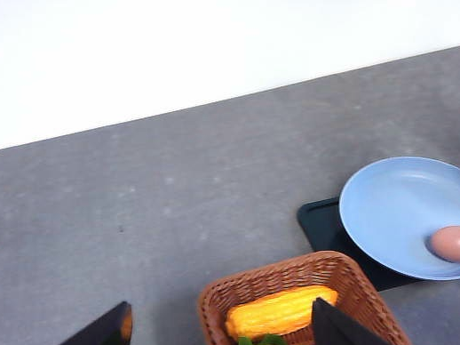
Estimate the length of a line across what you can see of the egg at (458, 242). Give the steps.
True size ≈ 4.9 cm
Edges: (458, 226), (458, 261)
Size in pixels = 261 − 226 = 35 px
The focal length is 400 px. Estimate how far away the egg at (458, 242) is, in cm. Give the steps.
Depth = focal length × true size / size in pixels = 400 × 4.9 / 35 = 56.0 cm
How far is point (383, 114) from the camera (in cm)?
79.3
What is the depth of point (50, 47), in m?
0.69
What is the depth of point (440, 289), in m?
0.53
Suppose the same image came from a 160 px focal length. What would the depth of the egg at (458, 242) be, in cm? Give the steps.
Depth = focal length × true size / size in pixels = 160 × 4.9 / 35 = 22.4 cm
